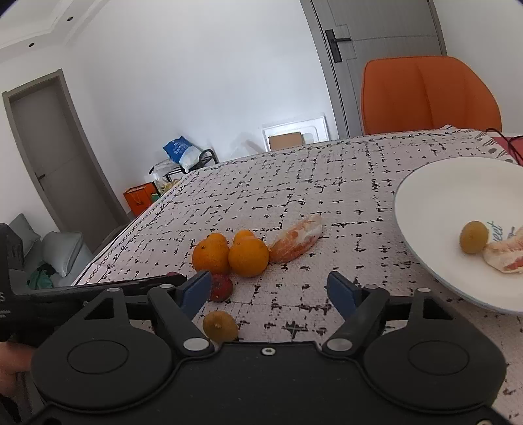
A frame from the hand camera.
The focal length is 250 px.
If the camera stays put, does the white plate seen at (447, 194) need to go right or left to end up horizontally centred?
=> left
can you tell me if the small yellow fruit seen at (220, 326) is down or up from the round orange seen at (249, 253) in the picture?
=> down
Picture the camera frozen in place: which way must the yellow-green fruit seen at (474, 233) move to reach the horizontal centre of the image?
=> left
If you use the small yellow fruit seen at (220, 326) as a reference, is the yellow-green fruit seen at (474, 233) on the left or the right in the photo?
=> right
Looking at the gripper camera image, is the round orange seen at (249, 253) wider than 3 inches? Return a boolean.
=> false
From the camera's view, to reach the round orange seen at (249, 253), which way must the white plate seen at (447, 194) travel horizontally?
=> left
To reach the small yellow fruit seen at (220, 326) in this image, which way should the yellow-green fruit seen at (474, 233) go vertically?
=> down
